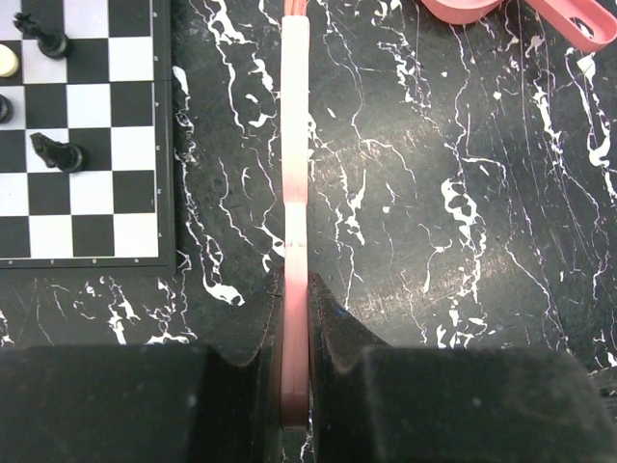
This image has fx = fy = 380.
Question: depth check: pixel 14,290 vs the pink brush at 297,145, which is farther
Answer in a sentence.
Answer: Of pixel 14,290 and the pink brush at 297,145, the more distant from the viewpoint is pixel 14,290.

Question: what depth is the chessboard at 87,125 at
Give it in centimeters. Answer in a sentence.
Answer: The camera's distance to the chessboard at 87,125 comes out to 30.6 cm.

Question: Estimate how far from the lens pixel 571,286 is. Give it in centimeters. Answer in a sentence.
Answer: The z-distance from the camera to pixel 571,286 is 32.5 cm.

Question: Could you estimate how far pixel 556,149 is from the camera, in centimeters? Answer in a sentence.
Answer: The distance between the lens and pixel 556,149 is 32.2 cm.

